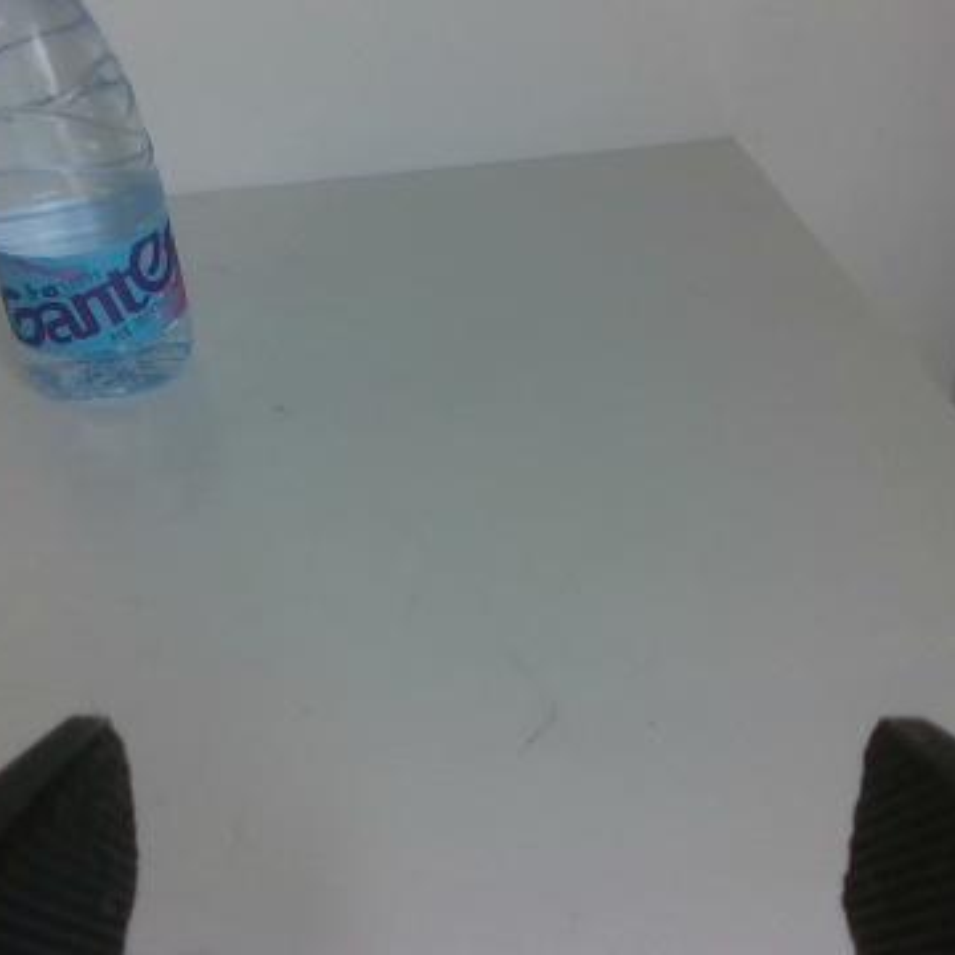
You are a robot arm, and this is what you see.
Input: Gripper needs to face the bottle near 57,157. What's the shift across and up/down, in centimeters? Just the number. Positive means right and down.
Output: (-13.4, -3.5)
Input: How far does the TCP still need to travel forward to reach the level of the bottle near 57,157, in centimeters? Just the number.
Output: 32.0
